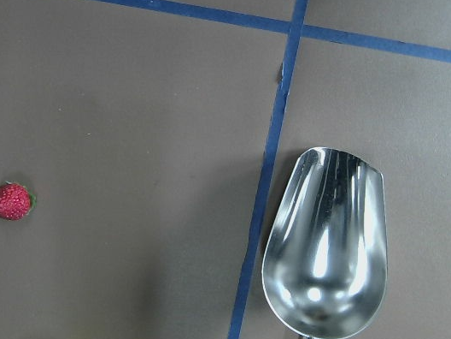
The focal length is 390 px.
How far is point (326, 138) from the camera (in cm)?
33.7
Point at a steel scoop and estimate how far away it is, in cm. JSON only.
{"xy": [328, 238], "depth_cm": 32.1}
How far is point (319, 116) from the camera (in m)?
0.335
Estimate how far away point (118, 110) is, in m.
0.340
